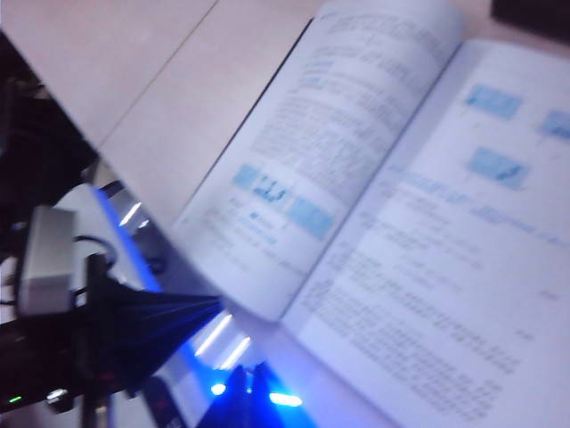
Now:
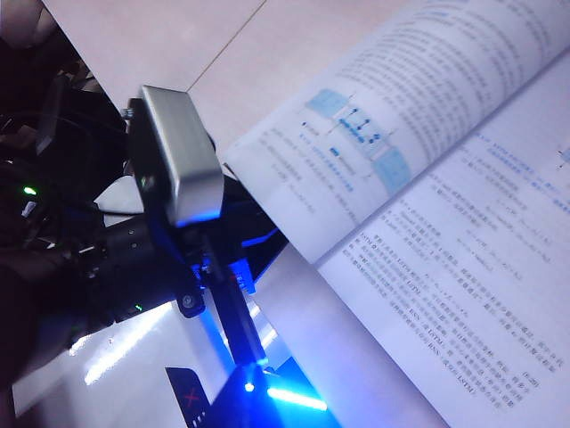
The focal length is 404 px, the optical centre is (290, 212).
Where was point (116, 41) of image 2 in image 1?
[66, 46]
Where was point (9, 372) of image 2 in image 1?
on the gripper
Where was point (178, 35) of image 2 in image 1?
[130, 38]
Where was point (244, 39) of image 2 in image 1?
[197, 41]
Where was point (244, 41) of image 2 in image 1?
[197, 42]
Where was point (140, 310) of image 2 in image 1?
moved
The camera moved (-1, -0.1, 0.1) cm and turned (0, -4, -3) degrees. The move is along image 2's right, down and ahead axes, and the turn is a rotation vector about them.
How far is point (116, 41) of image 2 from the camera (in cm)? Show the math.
Same point in image 1: (66, 46)
Lens distortion: small
Corrected for the turn = (66, 46) rotated by (0, 4, 3) degrees = (110, 41)
Shift in x = 110 − 116 = -6 px, too small to triangulate
Estimated depth ≈ 69.3 cm
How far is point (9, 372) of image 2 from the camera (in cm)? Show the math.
Same point in image 1: it moves with the camera, so can't triangulate
Estimated depth ≈ 16.7 cm
